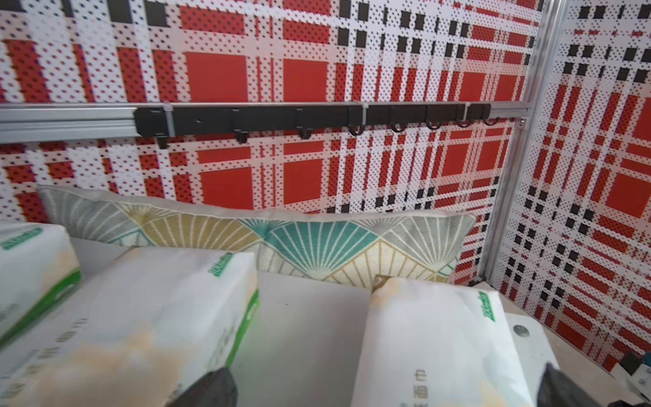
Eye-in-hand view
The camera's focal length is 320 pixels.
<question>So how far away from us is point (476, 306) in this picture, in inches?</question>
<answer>7.4 inches or so.</answer>
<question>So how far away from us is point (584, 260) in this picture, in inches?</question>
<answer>25.7 inches or so.</answer>
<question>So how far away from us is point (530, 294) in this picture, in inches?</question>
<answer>31.3 inches or so.</answer>
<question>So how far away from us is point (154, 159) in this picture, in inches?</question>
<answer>17.2 inches or so.</answer>
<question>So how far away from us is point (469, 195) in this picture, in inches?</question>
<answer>30.1 inches or so.</answer>
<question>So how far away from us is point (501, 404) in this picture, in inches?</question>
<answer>5.1 inches or so.</answer>
